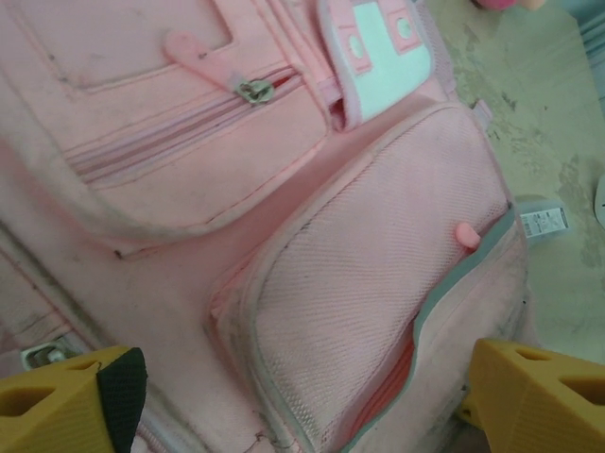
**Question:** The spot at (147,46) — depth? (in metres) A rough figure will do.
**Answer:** 0.14

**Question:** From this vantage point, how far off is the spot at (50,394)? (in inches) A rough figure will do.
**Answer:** 3

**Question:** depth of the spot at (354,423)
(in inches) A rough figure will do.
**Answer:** 6

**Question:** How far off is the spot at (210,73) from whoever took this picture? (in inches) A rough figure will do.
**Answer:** 6

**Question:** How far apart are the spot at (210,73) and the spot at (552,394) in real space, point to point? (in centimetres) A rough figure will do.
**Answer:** 15

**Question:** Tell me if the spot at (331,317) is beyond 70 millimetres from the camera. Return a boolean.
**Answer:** true

